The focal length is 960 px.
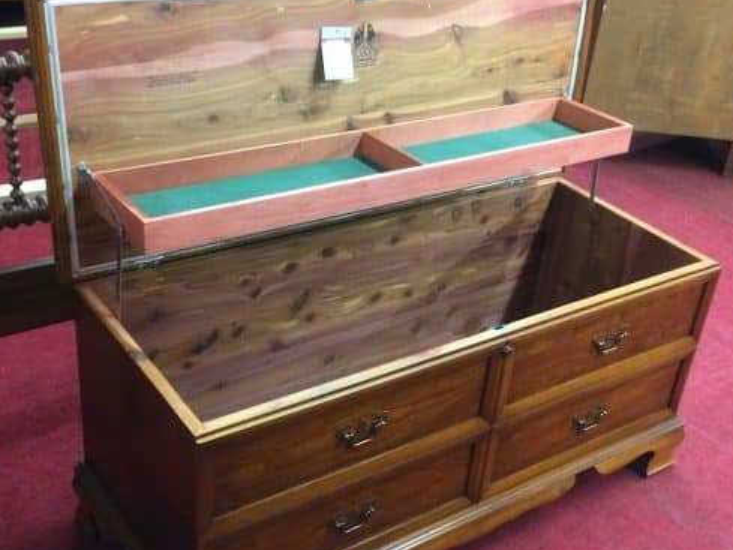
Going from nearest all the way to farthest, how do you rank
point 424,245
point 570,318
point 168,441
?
point 168,441, point 570,318, point 424,245

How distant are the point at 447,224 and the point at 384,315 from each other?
9.6 inches

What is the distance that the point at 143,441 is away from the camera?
4.98 ft

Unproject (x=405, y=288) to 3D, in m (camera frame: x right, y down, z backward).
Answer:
(0.09, 0.03, -2.11)

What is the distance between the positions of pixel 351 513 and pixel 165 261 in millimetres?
544

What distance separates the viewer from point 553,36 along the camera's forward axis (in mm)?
2059

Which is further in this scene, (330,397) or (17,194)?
(17,194)

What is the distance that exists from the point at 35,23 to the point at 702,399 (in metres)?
1.78

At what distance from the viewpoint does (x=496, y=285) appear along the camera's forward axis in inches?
89.3

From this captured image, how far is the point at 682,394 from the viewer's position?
2.23m

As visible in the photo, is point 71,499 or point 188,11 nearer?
point 188,11

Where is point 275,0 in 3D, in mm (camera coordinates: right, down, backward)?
(-154, -463, -1641)

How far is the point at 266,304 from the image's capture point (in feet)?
6.18

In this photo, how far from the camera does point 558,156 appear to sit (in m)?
1.87

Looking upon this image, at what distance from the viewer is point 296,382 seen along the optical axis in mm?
2023

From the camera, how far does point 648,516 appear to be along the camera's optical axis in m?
1.99

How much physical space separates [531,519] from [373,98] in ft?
2.98

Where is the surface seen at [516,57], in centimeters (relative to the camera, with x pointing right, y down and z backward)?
(32, -46, -202)

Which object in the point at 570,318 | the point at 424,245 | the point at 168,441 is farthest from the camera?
the point at 424,245

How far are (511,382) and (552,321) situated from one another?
0.43 ft

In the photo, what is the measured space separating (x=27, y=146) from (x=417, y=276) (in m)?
1.95

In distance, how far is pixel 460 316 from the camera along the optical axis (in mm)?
2252

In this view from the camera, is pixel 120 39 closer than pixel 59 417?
Yes
